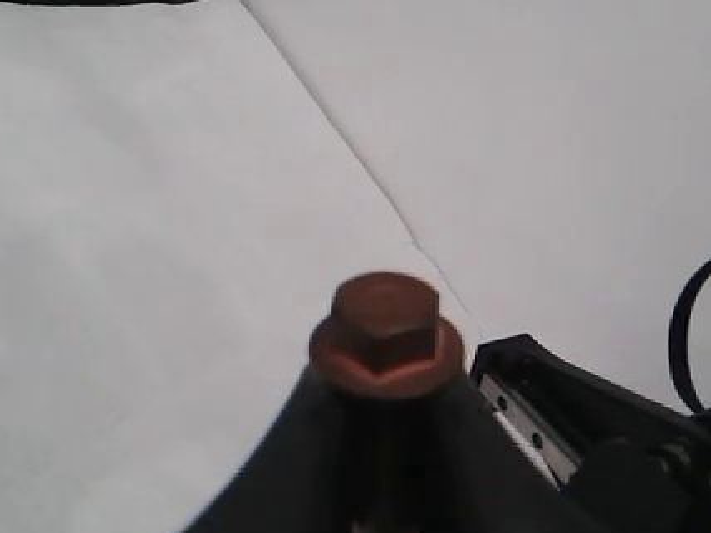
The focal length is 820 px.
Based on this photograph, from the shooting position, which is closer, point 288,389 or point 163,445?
point 163,445

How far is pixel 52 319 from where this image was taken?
46.6cm

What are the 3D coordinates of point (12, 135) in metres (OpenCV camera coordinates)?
(-0.213, -0.082, 0.512)

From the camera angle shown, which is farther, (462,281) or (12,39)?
(462,281)

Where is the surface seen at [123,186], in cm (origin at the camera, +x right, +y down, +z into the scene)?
(-15.6, -5.4, 55.5)

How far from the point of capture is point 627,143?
0.657 meters

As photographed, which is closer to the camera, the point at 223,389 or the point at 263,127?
the point at 223,389

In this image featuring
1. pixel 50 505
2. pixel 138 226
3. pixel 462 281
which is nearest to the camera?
pixel 50 505

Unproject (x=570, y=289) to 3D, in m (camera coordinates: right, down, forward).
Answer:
(0.189, 0.020, 0.722)

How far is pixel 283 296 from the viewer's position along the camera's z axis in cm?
60.9

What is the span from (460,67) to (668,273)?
0.246 metres

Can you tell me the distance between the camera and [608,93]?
65.1 centimetres

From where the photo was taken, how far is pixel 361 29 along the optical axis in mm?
736

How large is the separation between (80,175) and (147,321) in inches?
4.25

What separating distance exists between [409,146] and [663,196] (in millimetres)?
227

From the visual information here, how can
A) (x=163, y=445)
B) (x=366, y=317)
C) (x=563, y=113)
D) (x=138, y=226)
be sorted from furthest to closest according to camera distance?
(x=563, y=113) > (x=138, y=226) > (x=163, y=445) > (x=366, y=317)

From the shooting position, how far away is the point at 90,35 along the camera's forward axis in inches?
24.09

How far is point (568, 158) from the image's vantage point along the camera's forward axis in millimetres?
684

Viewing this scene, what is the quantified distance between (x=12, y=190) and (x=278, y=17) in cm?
36.6

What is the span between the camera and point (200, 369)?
520mm

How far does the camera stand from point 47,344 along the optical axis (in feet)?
1.495

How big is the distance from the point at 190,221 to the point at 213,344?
3.77 inches

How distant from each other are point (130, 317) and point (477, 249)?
35.5 cm
